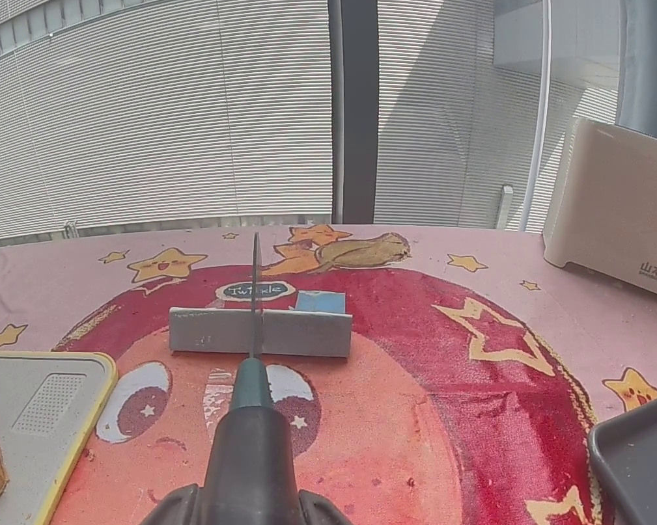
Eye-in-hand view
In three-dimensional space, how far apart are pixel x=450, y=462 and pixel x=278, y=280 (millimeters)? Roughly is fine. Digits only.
204
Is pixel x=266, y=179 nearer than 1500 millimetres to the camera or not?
Yes.
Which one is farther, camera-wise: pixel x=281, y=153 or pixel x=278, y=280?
pixel x=281, y=153
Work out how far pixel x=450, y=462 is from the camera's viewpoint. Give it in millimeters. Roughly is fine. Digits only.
143
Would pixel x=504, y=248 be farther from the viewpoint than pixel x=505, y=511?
Yes.
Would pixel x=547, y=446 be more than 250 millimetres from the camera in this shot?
No.
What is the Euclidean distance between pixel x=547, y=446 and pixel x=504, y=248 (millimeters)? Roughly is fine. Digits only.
282
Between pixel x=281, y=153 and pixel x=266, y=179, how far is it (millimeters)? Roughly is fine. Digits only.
73
